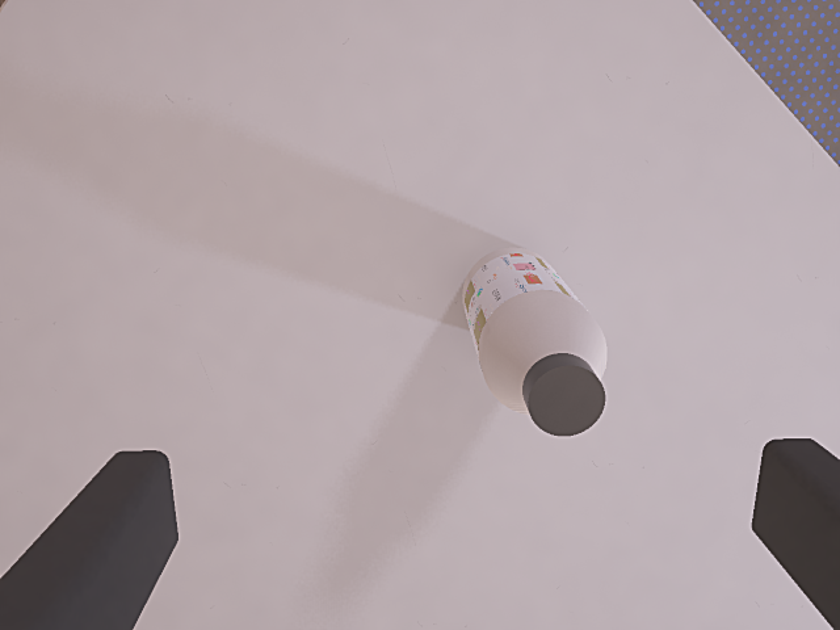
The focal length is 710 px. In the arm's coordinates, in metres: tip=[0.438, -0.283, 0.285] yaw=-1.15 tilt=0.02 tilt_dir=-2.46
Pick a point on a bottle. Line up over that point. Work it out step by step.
Bottle: at (536, 341)
Spot straight below the gripper: (418, 204)
Error right in the picture ≈ 0.045 m
Error up in the picture ≈ -0.037 m
Picture right, in the arm's axes = (cos(yaw), sin(yaw)) = (cos(-1.15), sin(-1.15)) = (0.408, -0.913)
Picture up, in the arm's axes = (-sin(yaw), cos(yaw)) = (0.913, 0.408)
Move = error right × picture right + error up × picture up = 0.045 × (0.408, -0.913) + (-0.037) × (0.913, 0.408) = (-0.015, -0.056) m
Target = tip + move = (0.438, -0.283) + (-0.015, -0.056) = (0.423, -0.339) m
Distance to move = √((-0.015)² + (-0.056)²) = 0.058 m
Lined up before the move (within 0.02 m)? 0.058 ≥ 0.02, so no
